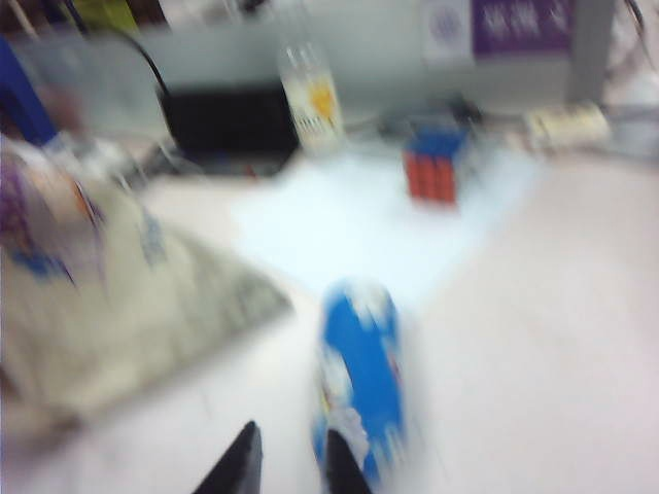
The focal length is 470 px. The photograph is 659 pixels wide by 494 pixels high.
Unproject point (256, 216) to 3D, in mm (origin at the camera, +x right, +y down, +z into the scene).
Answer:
(-97, -36, 577)

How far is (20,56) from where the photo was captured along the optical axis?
32.89 inches

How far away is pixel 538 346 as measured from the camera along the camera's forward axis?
361 millimetres

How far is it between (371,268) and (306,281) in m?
0.066

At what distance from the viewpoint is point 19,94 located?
83.7 cm

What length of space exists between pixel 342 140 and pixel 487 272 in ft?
0.990

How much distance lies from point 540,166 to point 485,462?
35.8cm

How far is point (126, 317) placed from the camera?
437mm

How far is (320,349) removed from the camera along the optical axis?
367mm

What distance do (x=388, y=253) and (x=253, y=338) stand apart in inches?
6.21

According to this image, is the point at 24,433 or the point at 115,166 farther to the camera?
the point at 115,166

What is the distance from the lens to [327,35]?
63.1cm

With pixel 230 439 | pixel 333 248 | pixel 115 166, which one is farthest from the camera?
pixel 115 166

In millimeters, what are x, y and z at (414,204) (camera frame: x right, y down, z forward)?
(90, -47, 531)

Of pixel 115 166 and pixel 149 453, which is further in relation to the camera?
pixel 115 166

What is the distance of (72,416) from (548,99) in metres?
0.616

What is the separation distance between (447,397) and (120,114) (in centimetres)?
77.8

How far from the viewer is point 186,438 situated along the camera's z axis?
361 mm

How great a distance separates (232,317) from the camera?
0.434 metres

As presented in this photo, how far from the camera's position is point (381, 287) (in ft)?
1.325

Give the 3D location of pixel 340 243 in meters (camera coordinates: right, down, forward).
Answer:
(0.005, -0.002, 0.504)

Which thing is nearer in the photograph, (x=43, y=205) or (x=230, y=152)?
(x=43, y=205)

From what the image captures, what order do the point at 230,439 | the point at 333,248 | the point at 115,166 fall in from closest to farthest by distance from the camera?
the point at 230,439 → the point at 333,248 → the point at 115,166
